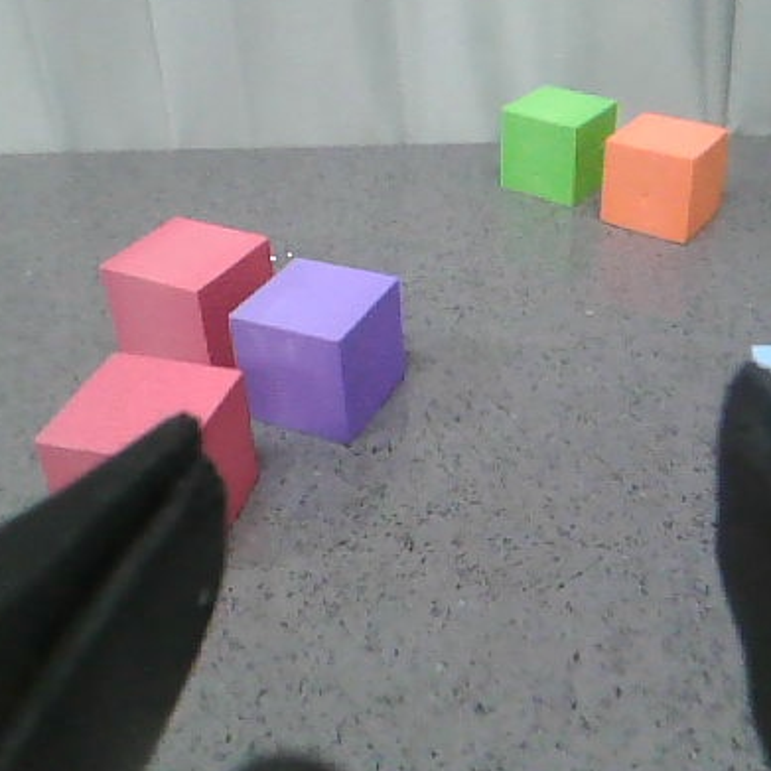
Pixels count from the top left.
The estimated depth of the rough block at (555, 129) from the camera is 66 centimetres.
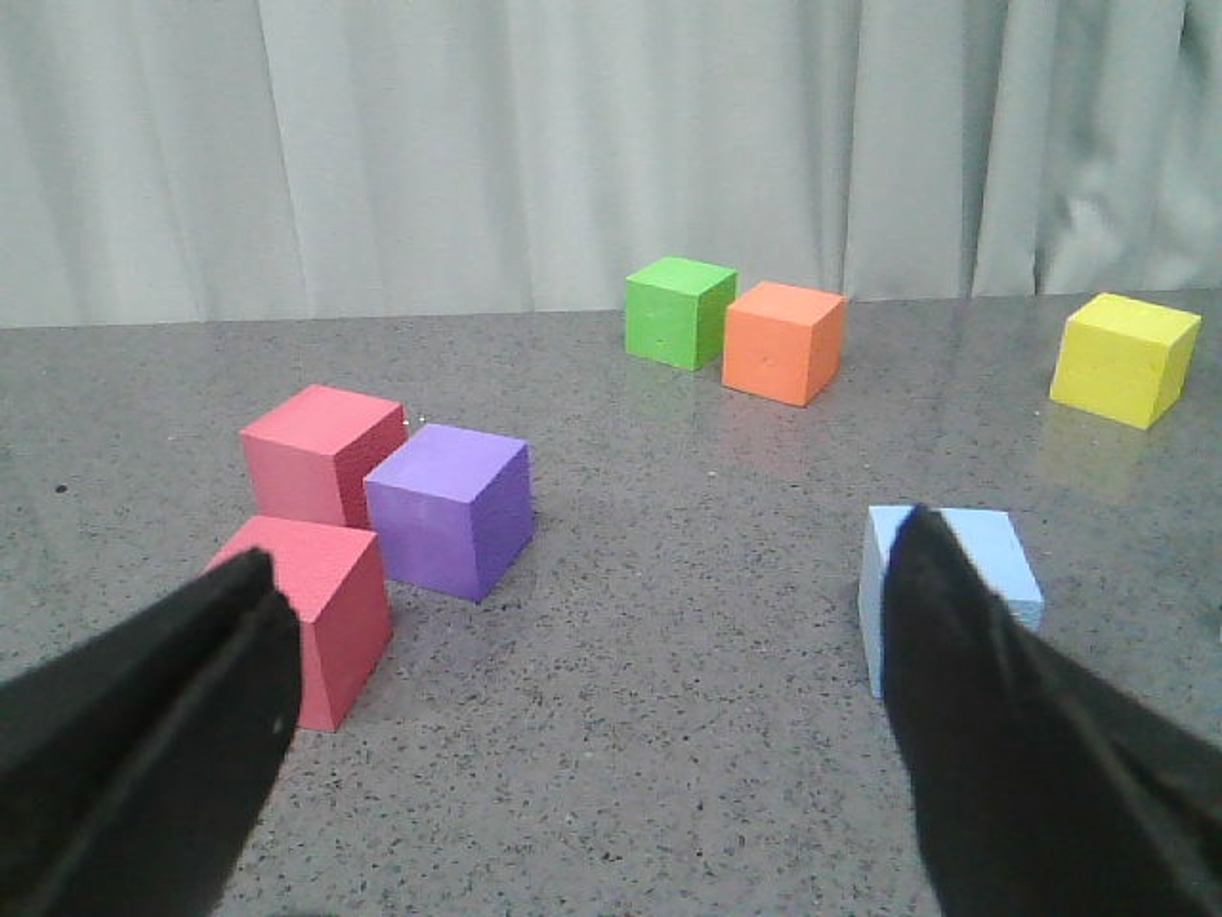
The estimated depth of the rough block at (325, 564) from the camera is 39 centimetres.
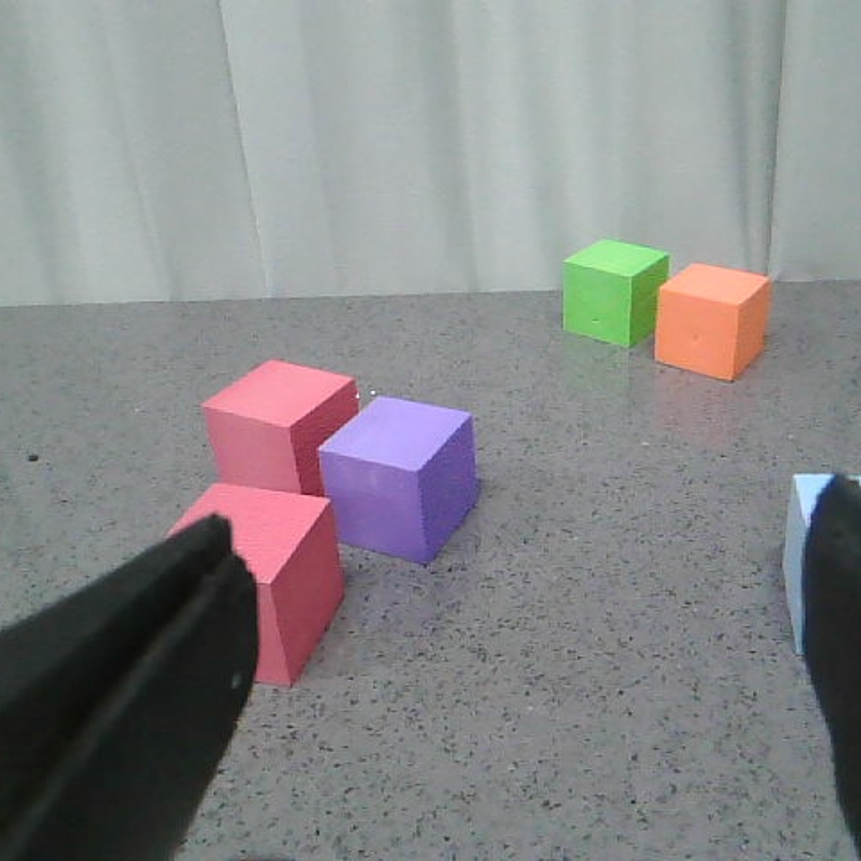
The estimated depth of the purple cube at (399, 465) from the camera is 44 centimetres.
